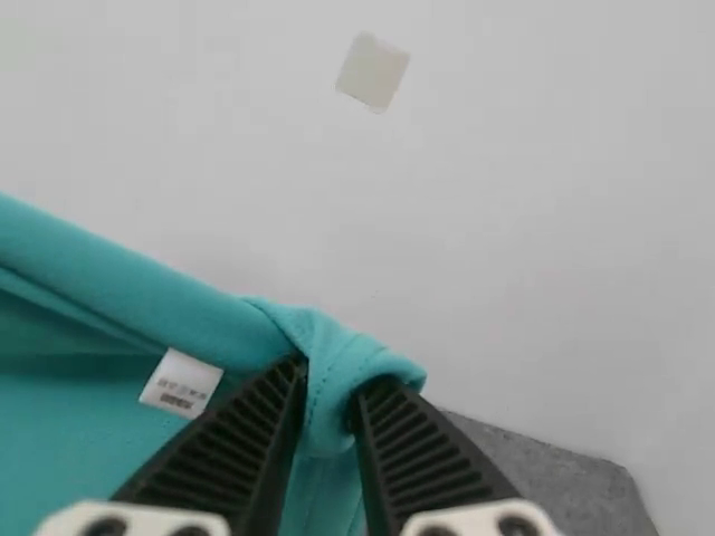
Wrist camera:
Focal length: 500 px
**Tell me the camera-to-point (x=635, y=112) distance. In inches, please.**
Approximately 20.0 inches

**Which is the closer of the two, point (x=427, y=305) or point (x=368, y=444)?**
Point (x=368, y=444)

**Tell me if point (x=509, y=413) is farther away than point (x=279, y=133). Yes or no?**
Yes

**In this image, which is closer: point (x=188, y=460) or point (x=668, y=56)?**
Point (x=188, y=460)

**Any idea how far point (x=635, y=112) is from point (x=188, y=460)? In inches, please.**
Approximately 21.7 inches

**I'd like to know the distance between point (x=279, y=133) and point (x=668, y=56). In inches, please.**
Approximately 15.3 inches

